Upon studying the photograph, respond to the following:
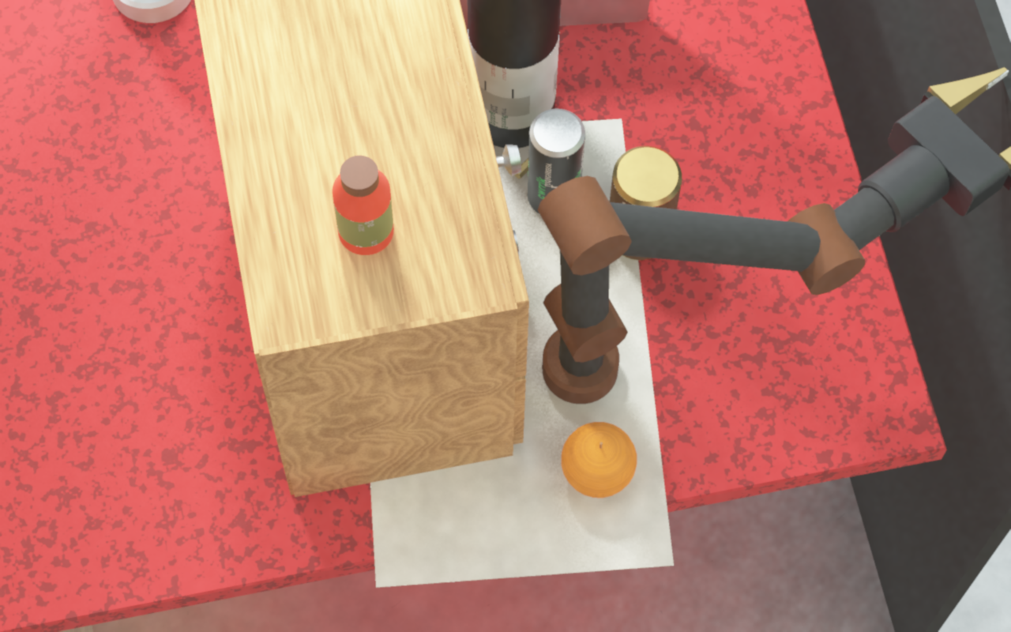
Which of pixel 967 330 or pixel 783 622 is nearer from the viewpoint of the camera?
pixel 967 330

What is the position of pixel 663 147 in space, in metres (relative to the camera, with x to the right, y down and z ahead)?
(0.161, -0.172, 2.125)

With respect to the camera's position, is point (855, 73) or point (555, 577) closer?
point (855, 73)

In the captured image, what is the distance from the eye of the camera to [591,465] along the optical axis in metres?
1.915

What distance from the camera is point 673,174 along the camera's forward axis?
197.2 cm

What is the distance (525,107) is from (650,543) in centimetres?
44.4

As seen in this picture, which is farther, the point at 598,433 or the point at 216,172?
the point at 216,172

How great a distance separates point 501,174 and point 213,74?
42.3 cm

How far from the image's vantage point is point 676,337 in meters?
2.037

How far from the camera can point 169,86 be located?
2.150m

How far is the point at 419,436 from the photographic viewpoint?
1.890 meters

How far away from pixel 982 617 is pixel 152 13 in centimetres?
136.8

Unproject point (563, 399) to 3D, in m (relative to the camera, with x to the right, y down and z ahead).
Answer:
(0.056, 0.080, 2.001)

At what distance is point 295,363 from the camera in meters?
1.689

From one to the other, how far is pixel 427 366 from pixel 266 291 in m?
0.156

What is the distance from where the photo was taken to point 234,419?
6.554ft

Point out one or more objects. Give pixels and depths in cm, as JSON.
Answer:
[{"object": "can", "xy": [554, 152], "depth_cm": 196.9}]

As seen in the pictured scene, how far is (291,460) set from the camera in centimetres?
187.8
